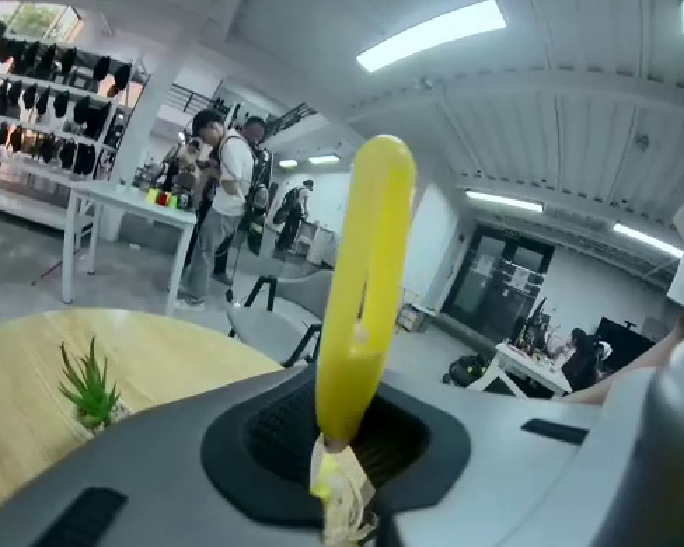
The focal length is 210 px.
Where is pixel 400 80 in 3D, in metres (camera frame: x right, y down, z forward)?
(0.695, -2.122, 1.809)

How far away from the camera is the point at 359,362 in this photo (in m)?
0.066

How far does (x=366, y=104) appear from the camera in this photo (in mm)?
2417

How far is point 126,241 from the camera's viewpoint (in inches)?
73.30

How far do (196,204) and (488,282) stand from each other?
5.346 m

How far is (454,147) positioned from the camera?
8.770 feet

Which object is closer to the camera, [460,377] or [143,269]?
[143,269]

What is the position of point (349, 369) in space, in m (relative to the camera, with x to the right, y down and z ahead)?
(0.003, 0.031, 0.066)

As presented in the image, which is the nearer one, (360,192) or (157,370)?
(360,192)

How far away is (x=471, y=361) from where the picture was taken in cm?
210.5

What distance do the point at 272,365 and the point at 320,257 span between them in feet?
12.731

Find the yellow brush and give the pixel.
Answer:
(362, 288)

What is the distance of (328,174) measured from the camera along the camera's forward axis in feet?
15.895

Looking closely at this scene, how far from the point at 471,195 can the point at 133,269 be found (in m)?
4.463

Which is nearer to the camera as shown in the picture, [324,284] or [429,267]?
[324,284]

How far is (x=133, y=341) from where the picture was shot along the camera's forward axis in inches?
9.65

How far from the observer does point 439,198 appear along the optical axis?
335.3cm

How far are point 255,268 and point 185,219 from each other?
6.606 ft
